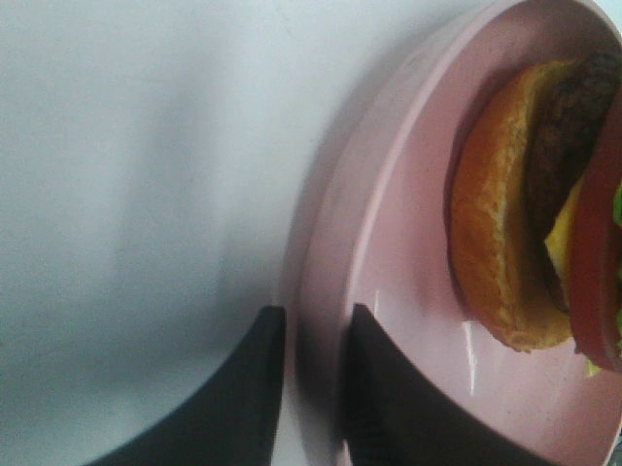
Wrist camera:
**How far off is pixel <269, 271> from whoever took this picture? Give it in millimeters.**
130

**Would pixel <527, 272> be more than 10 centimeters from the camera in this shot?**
Yes

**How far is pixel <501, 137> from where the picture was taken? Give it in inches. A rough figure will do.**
6

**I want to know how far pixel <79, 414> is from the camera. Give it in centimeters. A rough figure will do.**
10

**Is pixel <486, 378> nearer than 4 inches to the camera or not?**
No

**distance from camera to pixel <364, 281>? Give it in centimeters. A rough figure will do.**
15

